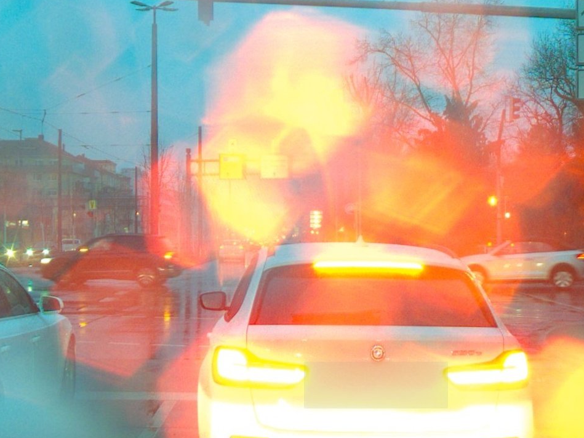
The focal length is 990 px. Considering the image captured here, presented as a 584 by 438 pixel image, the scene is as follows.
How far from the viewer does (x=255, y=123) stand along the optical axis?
69.3m

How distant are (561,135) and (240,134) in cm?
5344

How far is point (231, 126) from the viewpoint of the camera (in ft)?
228

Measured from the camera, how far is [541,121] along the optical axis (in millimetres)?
16754

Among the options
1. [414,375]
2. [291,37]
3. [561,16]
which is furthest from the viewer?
[291,37]

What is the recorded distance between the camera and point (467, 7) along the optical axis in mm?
16825

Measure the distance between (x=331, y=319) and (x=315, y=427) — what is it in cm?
51

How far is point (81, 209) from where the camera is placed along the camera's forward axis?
159 ft

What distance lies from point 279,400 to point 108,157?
44992 millimetres

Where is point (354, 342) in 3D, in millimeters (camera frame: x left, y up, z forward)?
(-306, -576, 4831)

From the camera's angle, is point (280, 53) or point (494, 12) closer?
point (494, 12)

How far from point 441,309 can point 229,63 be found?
6494 centimetres

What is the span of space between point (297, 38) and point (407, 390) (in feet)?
213

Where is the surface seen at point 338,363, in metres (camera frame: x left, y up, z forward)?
(-0.23, -0.67, 4.84)

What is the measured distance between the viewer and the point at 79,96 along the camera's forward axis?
48.4m

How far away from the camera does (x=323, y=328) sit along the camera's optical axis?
15.9 ft

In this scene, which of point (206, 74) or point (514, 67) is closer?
point (514, 67)

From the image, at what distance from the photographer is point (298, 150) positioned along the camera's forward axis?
228ft

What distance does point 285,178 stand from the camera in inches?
2731

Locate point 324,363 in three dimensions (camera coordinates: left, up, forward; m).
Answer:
(-0.16, -0.67, 4.84)

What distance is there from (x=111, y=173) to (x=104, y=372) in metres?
37.8

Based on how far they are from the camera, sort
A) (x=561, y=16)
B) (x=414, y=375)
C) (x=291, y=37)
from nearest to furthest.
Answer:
(x=414, y=375) < (x=561, y=16) < (x=291, y=37)

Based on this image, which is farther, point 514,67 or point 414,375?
point 514,67
